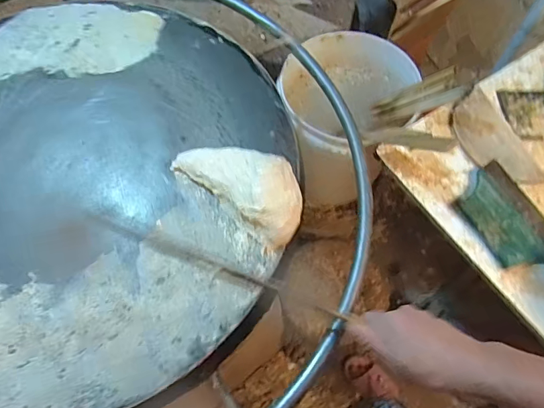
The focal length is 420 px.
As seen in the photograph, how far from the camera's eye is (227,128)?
1.944 ft

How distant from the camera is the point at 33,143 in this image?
0.570 meters

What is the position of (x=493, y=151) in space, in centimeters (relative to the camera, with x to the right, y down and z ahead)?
(39.3, -9.6, 78.1)

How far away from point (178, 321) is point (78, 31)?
0.503 metres

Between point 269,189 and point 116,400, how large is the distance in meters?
0.281

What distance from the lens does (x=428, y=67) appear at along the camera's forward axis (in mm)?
1688

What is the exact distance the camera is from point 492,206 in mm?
731

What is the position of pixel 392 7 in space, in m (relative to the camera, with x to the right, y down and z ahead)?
(0.320, -0.527, 1.133)

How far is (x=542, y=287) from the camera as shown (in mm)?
690

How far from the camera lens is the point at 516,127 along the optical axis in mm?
817

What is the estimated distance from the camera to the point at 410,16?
126.2 centimetres

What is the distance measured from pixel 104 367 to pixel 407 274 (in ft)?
3.741

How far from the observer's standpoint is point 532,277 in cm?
69.3

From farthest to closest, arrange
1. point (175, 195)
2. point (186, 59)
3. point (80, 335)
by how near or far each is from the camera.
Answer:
point (186, 59) → point (175, 195) → point (80, 335)

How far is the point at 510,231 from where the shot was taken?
28.14 inches

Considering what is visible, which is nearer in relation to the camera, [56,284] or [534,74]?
[56,284]

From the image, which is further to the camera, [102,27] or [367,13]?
[367,13]

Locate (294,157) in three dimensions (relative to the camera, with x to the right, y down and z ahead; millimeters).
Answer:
(30, -65, 581)

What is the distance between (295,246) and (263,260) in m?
0.661

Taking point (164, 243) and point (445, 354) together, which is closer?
point (445, 354)

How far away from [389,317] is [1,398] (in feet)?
1.368

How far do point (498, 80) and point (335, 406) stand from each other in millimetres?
925

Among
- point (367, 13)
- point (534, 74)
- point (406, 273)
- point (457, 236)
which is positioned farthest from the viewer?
point (406, 273)
